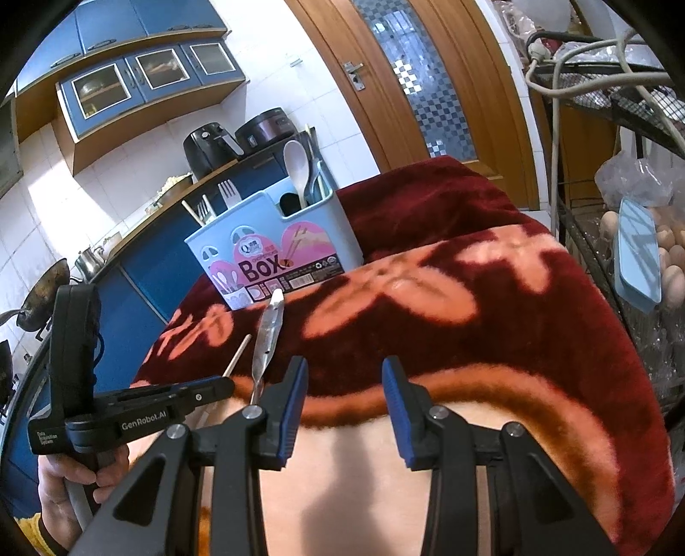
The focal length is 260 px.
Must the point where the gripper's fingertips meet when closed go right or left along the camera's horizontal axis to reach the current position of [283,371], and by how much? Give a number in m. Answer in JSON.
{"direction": "left", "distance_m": 0.046}

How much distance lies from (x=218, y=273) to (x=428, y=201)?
0.27 meters

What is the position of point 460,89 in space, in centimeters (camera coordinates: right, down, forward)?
(55.7, -98.6, 85.9)

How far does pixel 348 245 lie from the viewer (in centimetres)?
26.6

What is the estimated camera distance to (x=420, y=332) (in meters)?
0.16

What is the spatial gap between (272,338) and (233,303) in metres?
0.13

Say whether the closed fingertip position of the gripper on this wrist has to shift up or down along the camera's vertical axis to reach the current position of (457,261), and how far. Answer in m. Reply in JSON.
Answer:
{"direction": "up", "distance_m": 0.065}

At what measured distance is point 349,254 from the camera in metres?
0.27

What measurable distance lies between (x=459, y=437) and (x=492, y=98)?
1.41m

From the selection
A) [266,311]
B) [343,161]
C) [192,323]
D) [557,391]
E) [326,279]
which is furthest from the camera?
[343,161]

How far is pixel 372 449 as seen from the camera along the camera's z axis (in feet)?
0.38

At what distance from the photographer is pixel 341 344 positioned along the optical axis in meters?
0.19

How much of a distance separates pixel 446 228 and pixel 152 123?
1515mm

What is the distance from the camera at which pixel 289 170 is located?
0.26 meters

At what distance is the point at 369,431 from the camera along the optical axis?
126mm

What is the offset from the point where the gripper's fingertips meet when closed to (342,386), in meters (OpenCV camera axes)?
(-0.002, 0.019, 0.028)

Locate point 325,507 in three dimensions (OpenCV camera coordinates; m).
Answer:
(-0.009, 0.105, 0.100)

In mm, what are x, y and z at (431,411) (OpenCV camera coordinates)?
(29, 38, 78)

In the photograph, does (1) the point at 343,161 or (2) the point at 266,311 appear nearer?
(2) the point at 266,311

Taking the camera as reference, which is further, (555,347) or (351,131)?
(351,131)

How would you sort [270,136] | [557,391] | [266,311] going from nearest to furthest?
[557,391] → [266,311] → [270,136]

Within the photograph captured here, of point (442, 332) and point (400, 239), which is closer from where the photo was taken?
point (442, 332)

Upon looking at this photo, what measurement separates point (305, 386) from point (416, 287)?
123mm

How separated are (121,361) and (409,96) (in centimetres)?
158.6

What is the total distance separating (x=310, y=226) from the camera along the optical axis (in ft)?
0.80

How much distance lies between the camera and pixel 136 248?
584 mm

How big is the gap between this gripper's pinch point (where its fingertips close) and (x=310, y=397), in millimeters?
48
